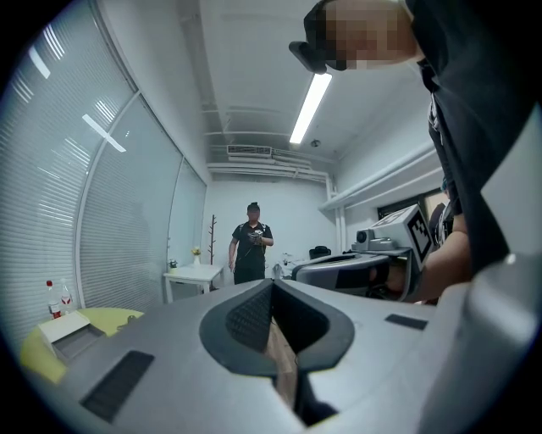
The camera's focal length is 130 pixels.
<question>Could you check if the spot at 309,170 is closer to the camera than 18 feet? Return a boolean.</question>
<answer>true</answer>
<question>How far is the small table seen at 194,273 from me, looking through this camera? Tell me briefly.</question>
<answer>Looks like 4.9 feet.</answer>
<question>Depth of the spot at 301,164 from the viewer? Tell me briefly.</question>
<answer>Depth: 9.6 feet.</answer>
